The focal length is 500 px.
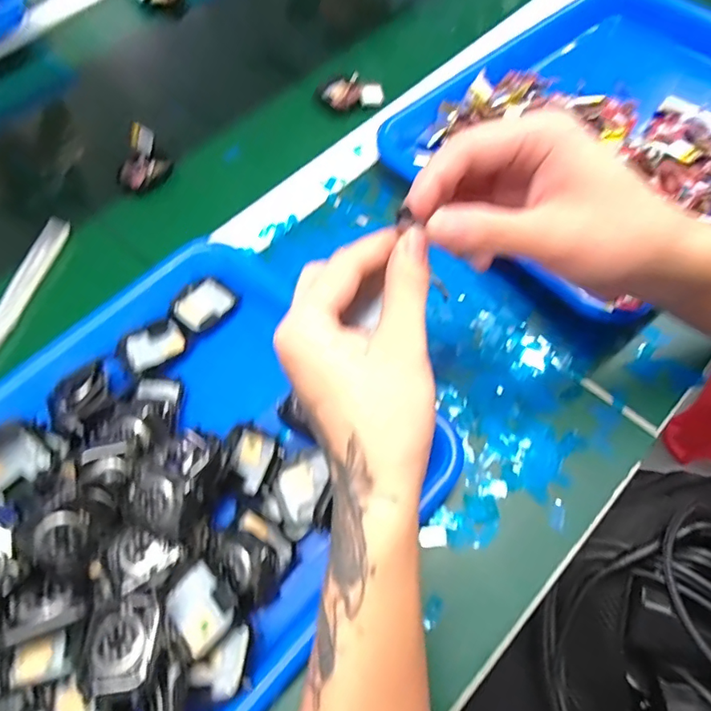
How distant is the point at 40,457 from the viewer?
0.989 ft

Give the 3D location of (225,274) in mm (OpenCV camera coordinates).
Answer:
(-95, -59, 369)

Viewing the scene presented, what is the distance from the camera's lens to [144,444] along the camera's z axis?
301 millimetres

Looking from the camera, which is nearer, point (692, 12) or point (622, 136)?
point (622, 136)

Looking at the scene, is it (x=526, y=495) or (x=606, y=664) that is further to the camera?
(x=606, y=664)

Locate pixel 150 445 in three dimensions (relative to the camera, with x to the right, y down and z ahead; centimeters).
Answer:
(-12.4, 5.5, 30.4)

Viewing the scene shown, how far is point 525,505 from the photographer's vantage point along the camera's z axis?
301mm

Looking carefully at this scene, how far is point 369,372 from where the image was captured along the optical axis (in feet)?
0.701

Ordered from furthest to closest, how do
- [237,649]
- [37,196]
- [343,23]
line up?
[343,23] → [37,196] → [237,649]

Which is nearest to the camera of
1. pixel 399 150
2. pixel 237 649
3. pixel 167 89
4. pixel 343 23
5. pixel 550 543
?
pixel 237 649

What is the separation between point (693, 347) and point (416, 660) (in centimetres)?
27.3

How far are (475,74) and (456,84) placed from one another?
0.024m

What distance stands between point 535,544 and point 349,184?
307mm

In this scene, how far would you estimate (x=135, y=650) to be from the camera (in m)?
0.240

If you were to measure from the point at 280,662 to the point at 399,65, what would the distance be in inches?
55.59

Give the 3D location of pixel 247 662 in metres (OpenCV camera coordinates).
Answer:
(-0.053, 0.151, 0.246)

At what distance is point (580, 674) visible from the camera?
13.79 inches

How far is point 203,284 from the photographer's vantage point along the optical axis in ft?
1.221

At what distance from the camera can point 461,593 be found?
0.283 meters

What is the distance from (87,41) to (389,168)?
73.65 inches

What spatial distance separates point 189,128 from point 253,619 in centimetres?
262.5

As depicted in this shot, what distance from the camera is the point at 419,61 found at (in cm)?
130.3

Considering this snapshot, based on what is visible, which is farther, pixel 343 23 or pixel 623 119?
pixel 343 23
